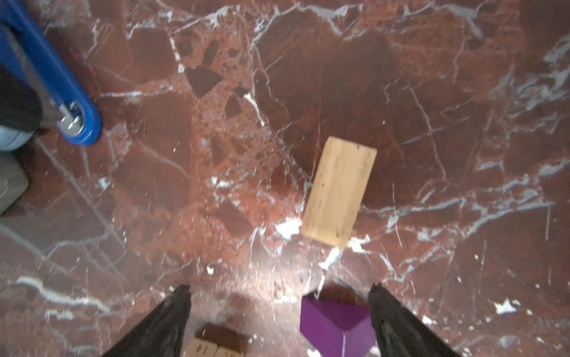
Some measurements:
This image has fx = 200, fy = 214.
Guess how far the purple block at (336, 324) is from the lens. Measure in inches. 5.3 inches
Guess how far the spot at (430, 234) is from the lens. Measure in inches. 5.7 inches
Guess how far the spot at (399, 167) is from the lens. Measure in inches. 5.7 inches
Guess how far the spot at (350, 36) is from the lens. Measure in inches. 5.6 inches
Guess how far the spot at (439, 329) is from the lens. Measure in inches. 5.8 inches
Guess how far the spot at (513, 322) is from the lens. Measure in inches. 5.5 inches
